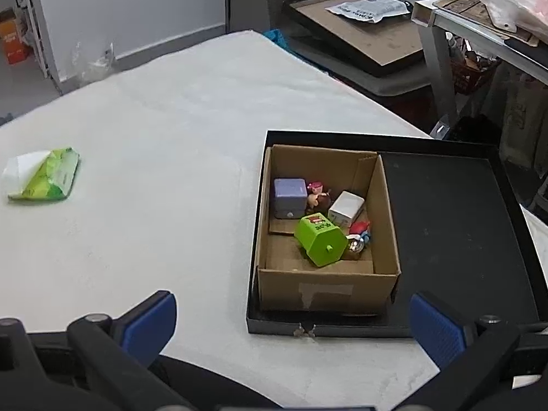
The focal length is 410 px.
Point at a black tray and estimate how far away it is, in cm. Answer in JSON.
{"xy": [465, 247], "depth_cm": 56.3}
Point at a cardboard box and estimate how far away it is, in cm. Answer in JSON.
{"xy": [291, 282], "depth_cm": 42.5}
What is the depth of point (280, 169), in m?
0.564
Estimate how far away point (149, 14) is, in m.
1.665
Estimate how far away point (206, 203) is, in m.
0.598
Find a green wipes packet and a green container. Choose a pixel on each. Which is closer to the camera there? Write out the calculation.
Green wipes packet: pixel (39, 175), depth ≈ 56.9 cm
Green container: pixel (321, 240), depth ≈ 49.5 cm
Comparison: 49.5 < 56.9
Closer to the camera: green container
